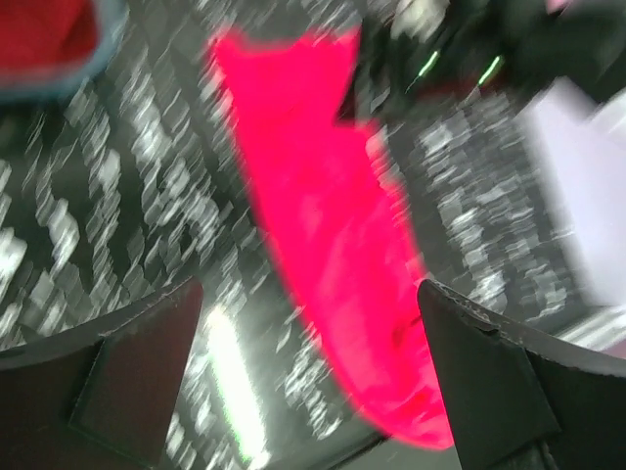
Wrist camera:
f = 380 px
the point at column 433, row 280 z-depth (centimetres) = 57
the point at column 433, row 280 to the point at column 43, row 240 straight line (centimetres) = 49
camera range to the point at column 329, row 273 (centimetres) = 49
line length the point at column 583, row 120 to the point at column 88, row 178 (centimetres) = 84
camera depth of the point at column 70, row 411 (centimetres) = 7
